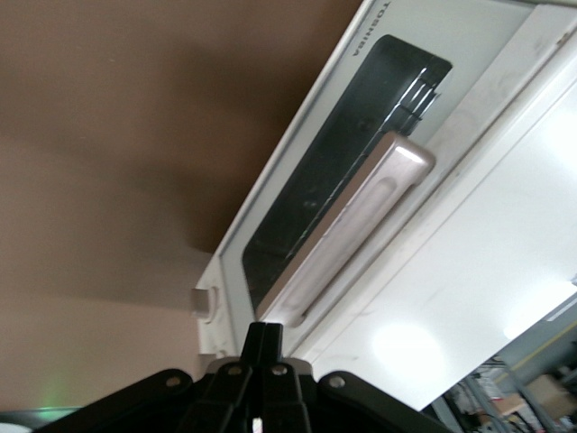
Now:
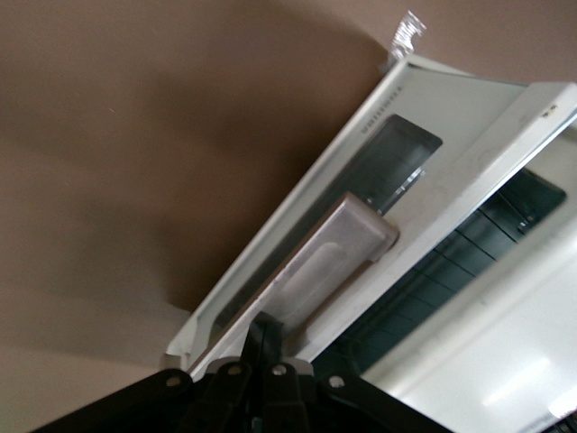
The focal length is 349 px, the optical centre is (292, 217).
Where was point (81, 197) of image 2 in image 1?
[96, 149]
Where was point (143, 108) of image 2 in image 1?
[139, 54]
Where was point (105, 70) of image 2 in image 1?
[98, 19]
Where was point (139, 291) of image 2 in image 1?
[162, 237]
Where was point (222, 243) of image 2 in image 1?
[231, 183]
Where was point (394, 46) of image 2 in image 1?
out of view
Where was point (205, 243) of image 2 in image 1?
[215, 184]
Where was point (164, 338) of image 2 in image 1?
[191, 279]
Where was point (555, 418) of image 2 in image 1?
[553, 304]
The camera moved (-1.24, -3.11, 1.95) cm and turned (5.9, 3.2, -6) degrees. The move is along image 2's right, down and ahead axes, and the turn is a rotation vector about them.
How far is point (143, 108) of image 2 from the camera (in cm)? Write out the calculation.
Match in image 1: (139, 54)
Lens distortion: small
With the camera's turn undone = (139, 54) rotated by (-5.9, -3.2, 6) degrees = (138, 77)
Parallax in y = 77 - 108 = -31 px
Pixels from centre = 77 - 217 = -140 px
Depth = (focal length * move down - pixels from centre * move ahead) / parallax = (349 * (-3.11) - (-140) * 1.95) / (-31) = (-1085.39 - (-273)) / (-31) = -812.39 / (-31) = 26.2 cm
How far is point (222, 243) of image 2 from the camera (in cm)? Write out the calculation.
Match in image 1: (231, 183)
Lens distortion: small
With the camera's turn undone = (231, 183) rotated by (-5.9, -3.2, 6) degrees = (213, 212)
Parallax in y = 212 - 243 = -31 px
Pixels from centre = 212 - 217 = -5 px
Depth = (focal length * move down - pixels from centre * move ahead) / parallax = (349 * (-3.11) - (-5) * 1.95) / (-31) = (-1085.39 - (-9.75)) / (-31) = -1075.64 / (-31) = 34.7 cm
